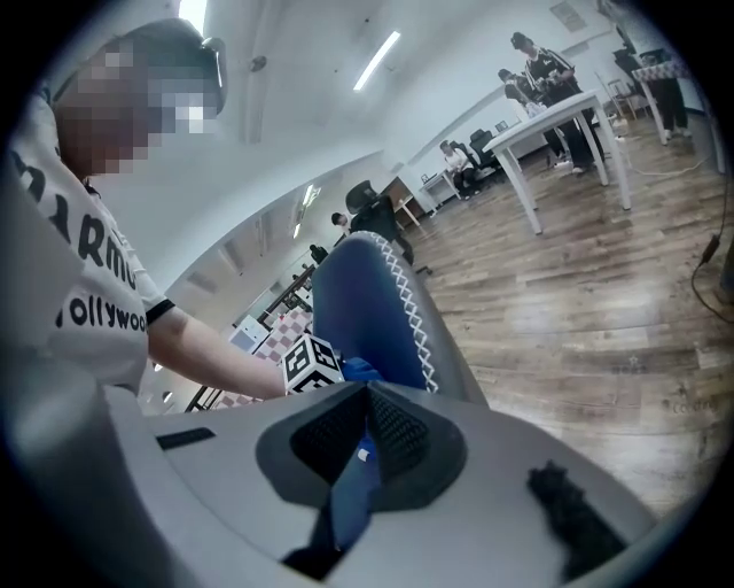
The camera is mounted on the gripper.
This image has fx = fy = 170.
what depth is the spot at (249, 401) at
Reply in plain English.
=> The camera is separated from the spot at (249, 401) by 100.5 cm.
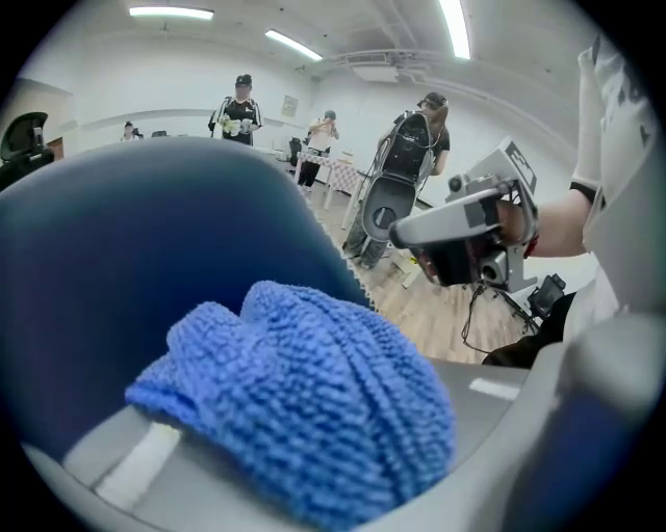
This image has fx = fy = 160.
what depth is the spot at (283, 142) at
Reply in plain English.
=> The camera is separated from the spot at (283, 142) by 387.8 cm.
